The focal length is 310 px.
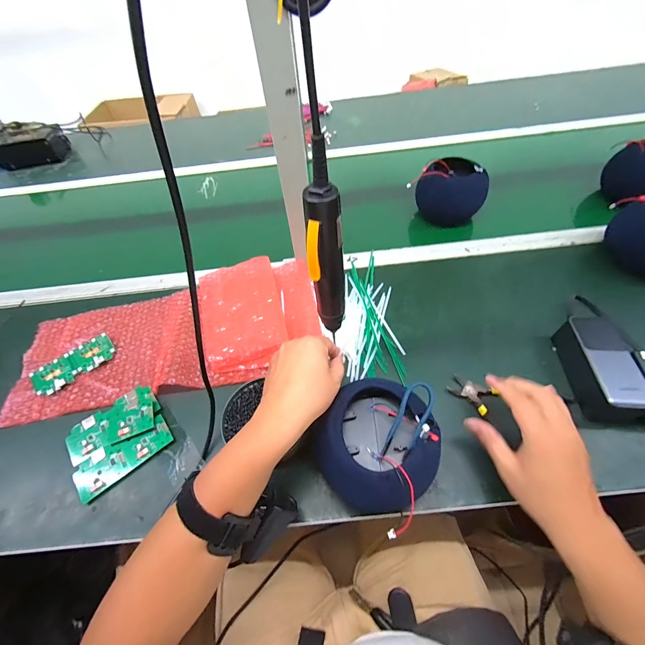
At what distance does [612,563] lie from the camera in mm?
270

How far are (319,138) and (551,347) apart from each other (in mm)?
446

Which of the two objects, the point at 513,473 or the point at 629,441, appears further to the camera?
the point at 629,441

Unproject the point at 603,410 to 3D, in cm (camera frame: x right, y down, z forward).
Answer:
(36.3, 11.4, 39.5)

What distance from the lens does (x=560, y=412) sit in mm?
320

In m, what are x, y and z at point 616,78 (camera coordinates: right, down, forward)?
(1.004, -0.832, 1.045)

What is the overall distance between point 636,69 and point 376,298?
4.483 feet

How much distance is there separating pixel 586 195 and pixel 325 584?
3.101ft

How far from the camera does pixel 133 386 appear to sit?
0.460m

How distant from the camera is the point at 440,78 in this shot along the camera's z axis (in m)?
1.818

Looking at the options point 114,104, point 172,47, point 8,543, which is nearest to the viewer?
point 8,543

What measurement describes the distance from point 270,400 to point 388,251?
0.412m

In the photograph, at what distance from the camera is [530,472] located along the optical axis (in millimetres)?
301

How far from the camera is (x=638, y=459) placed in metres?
0.365

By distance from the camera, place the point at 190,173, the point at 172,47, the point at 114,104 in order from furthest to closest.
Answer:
1. the point at 114,104
2. the point at 172,47
3. the point at 190,173

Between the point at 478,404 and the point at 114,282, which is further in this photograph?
the point at 114,282

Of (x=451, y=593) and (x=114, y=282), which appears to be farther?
(x=114, y=282)

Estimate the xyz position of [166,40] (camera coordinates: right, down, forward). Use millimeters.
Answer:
(-903, -1640, 1777)

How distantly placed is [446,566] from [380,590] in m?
0.100

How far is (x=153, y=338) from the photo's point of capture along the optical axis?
51.1cm

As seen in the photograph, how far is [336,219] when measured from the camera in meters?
0.266

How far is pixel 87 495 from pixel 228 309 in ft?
0.982

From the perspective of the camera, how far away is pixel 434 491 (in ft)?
1.172
